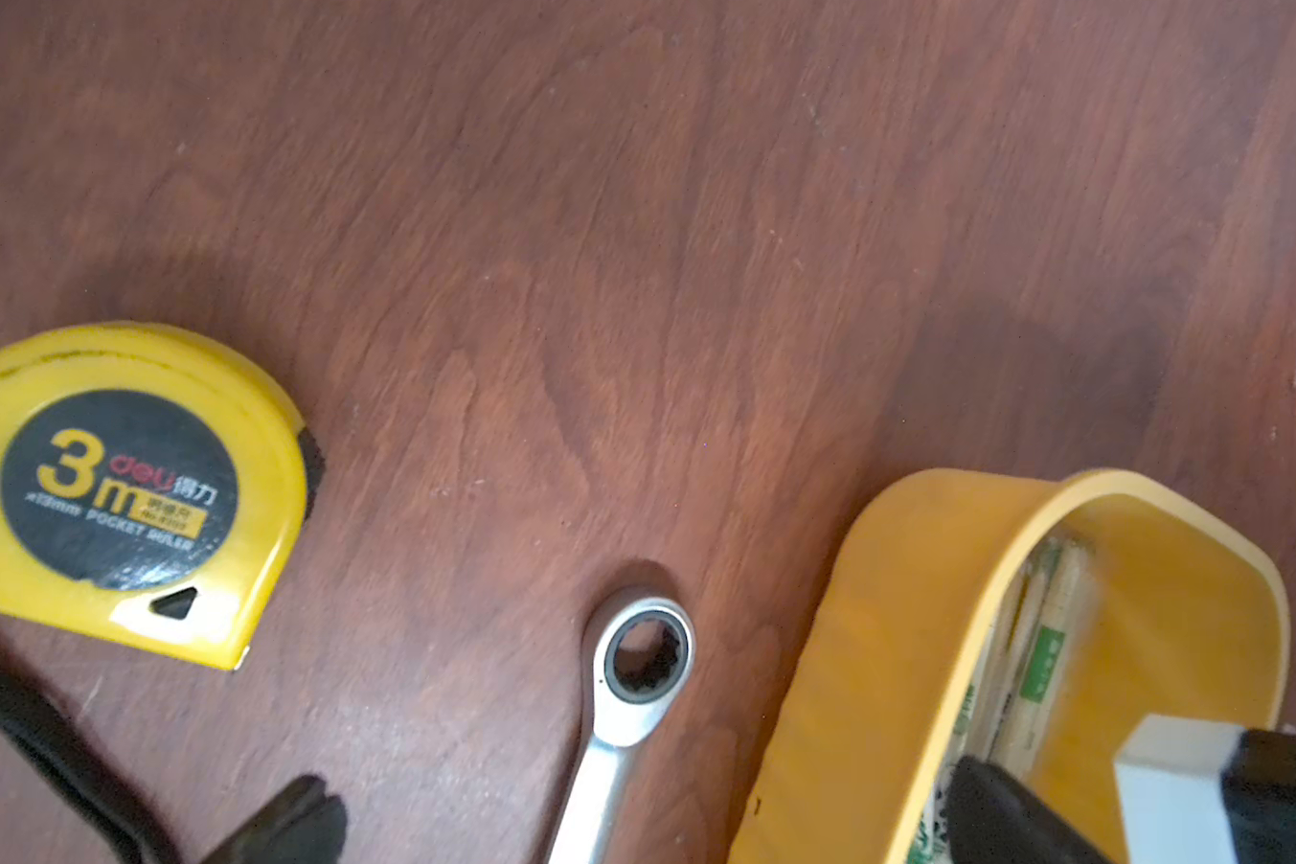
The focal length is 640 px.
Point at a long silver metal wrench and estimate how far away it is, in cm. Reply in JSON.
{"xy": [631, 688], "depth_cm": 18.2}
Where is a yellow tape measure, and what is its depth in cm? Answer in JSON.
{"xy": [114, 476], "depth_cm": 11.4}
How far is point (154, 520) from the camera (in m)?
0.117
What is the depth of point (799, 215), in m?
0.195
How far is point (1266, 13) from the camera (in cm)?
27.8
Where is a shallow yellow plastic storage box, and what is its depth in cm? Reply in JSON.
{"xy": [1187, 640], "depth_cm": 23.8}
